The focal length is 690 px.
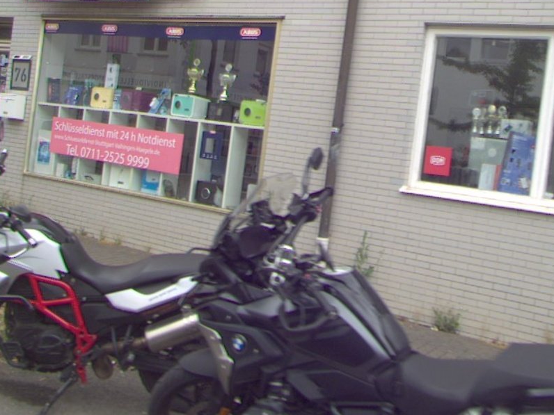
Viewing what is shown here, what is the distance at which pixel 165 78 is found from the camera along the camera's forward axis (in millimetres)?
11490

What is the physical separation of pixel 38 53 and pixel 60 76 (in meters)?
0.46

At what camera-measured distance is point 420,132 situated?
20.7 feet

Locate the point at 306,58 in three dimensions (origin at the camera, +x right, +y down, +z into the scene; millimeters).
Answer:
(313, -1464, 6926)

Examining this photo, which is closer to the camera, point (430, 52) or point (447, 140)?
point (430, 52)

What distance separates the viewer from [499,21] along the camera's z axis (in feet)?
19.0

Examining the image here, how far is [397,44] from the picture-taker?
6.33m

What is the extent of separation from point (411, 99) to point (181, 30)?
303 cm

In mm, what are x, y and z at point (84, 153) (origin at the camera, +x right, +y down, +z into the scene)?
(-2394, -663, 8819)

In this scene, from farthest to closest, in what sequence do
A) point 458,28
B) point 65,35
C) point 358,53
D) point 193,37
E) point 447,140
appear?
point 447,140, point 65,35, point 193,37, point 358,53, point 458,28

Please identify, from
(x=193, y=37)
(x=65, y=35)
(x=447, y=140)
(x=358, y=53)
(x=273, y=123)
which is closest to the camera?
(x=358, y=53)

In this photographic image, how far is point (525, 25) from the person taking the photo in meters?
5.64

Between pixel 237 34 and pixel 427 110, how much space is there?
2.36 m

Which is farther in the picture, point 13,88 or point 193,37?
point 13,88

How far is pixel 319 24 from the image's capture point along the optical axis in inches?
268

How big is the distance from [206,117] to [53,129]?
2.36 metres

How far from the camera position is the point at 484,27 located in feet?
19.4

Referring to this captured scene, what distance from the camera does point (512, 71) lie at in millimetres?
9285

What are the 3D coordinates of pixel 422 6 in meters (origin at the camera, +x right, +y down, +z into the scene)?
(1.36, -1.79, 6.19)

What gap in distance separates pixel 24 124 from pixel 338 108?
4922 mm

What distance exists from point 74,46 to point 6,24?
1.09 m

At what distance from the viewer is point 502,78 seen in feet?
30.7
